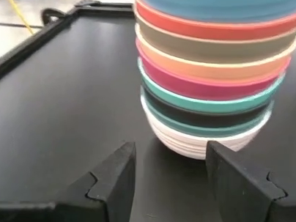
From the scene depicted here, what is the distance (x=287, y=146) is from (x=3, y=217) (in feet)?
1.138

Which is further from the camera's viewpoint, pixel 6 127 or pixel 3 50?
pixel 3 50

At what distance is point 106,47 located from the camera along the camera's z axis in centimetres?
55.6

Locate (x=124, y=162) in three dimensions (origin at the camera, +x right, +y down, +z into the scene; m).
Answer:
(-0.008, 0.018, 0.082)

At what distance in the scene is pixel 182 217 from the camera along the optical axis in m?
0.248

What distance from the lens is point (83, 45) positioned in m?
0.571

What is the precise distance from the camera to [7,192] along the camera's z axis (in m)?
0.279

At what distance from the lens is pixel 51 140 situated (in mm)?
340

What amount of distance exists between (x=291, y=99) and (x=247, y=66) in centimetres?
27.3

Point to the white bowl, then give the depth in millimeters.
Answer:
(196, 140), 228 millimeters

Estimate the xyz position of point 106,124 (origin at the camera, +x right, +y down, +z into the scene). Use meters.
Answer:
(-0.063, 0.020, 0.361)

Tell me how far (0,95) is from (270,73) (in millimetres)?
437

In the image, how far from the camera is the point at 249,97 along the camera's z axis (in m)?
0.194

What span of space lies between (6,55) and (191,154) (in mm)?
469

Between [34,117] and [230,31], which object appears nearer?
[230,31]

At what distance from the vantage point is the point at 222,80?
181 mm

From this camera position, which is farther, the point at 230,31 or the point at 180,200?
the point at 180,200

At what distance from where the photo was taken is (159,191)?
10.72 inches
